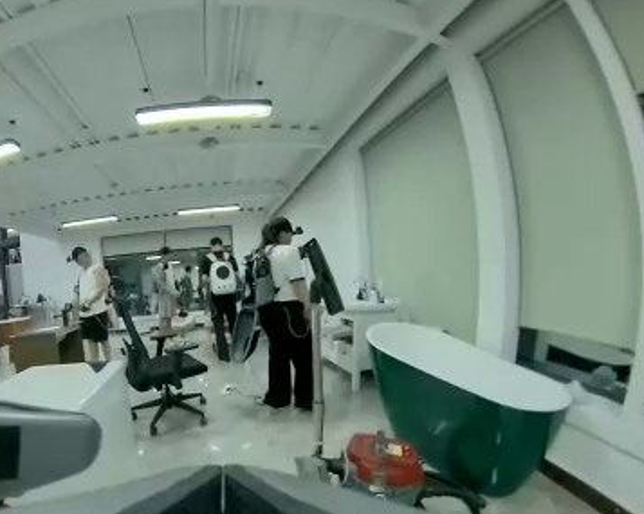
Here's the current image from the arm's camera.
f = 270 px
### Camera-wise, the spot at (143, 359) or the spot at (220, 401), which is closer?
spot at (143, 359)

### Camera-wise, the spot at (460, 177) or the spot at (332, 165), which is closer?
spot at (460, 177)

### Camera-wise, the spot at (359, 294) or the spot at (118, 442), which is closer?
spot at (118, 442)

### How far back from the lens is the spot at (11, 325)? Give it in cm. Just the number.
250

### Compute the norm of the vector from the spot at (220, 401) to the spot at (332, 165). Give it in cm. Just the number.
328

### What is the direct line distance between the spot at (11, 325) and the spot at (143, 359)? Give it in cm. Just the number.
403

### Give me the direct distance from the spot at (359, 294) to the spot at (460, 177). Give it in cm. Just the number.
150

